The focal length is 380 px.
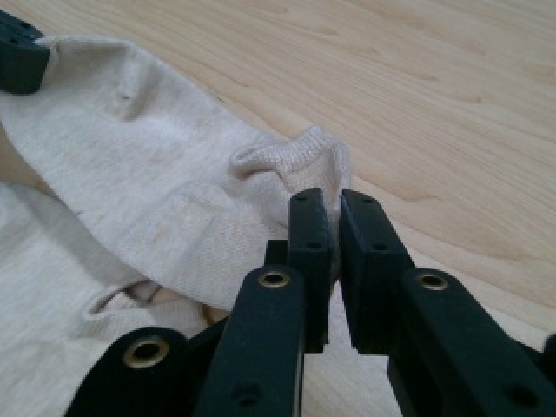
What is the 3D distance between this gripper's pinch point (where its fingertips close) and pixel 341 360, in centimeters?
5.8

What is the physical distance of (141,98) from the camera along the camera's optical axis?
0.173 m

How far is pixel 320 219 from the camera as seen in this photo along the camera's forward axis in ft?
0.287

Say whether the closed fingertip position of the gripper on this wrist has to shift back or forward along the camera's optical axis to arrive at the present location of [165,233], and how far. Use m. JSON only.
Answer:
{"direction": "forward", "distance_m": 0.021}

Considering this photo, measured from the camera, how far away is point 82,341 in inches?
4.96

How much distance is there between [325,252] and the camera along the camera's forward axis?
7.6 centimetres

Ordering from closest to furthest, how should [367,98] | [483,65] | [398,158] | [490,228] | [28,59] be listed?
[28,59], [490,228], [398,158], [367,98], [483,65]

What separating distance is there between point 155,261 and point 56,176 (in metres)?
0.061

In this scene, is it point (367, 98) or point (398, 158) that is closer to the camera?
point (398, 158)

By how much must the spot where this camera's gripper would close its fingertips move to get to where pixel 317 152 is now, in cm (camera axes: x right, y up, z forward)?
(-0.2, 2.7, 1.4)

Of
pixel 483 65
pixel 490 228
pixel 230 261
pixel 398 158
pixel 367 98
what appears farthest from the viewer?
pixel 483 65

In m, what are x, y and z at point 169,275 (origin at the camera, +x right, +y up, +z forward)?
(-0.034, -0.021, 0.122)

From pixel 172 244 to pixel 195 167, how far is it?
47 mm

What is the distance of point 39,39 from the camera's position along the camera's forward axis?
155 millimetres

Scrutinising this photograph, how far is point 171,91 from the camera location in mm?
177

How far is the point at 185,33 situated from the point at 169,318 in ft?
0.737

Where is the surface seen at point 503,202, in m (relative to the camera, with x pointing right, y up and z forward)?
(0.117, 0.003, 0.189)

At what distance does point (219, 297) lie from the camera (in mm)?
111

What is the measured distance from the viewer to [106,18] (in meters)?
0.290

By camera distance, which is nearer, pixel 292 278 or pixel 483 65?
pixel 292 278

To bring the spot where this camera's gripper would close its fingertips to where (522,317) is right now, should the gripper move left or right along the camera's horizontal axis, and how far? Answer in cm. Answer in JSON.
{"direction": "right", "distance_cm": 8.7}

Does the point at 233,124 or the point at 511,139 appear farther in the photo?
the point at 511,139

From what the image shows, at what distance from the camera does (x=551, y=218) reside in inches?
7.20

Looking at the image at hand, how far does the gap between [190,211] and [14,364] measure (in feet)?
0.257

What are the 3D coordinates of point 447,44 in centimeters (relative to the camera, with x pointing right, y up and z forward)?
(13.0, 12.6, 28.1)

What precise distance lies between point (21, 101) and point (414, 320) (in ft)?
0.557

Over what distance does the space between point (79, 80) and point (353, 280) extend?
15.1 cm
